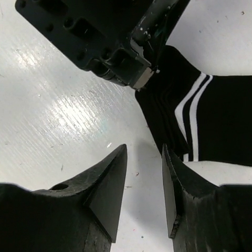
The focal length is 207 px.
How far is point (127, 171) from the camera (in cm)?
18.0
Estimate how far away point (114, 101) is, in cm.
17.6
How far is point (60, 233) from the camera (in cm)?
5.3
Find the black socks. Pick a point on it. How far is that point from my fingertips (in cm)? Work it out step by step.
Where the fingertips would meet: at (143, 150), depth ≈ 14.9 cm
Black socks: at (247, 120), depth ≈ 18.0 cm
Ahead = object depth - fingertip depth = 18.0 - 14.9 = 3.1 cm
Right of the fingertips ≈ 8.9 cm
Down from the fingertips ≈ -2.2 cm
Total distance = √(ahead² + right² + down²) = √(3.1² + 8.9² + (-2.2)²) = 9.7 cm
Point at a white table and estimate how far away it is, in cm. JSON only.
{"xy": [42, 89], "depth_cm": 17.2}
